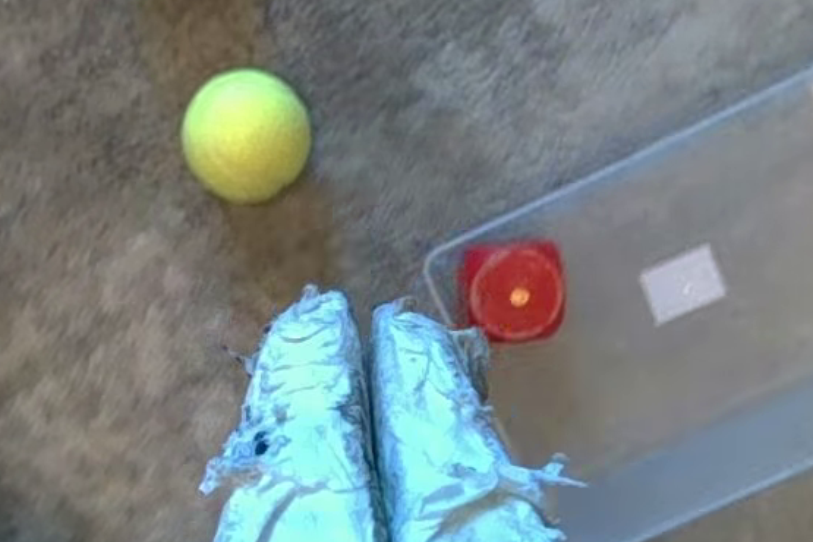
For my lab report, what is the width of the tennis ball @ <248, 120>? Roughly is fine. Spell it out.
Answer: six centimetres
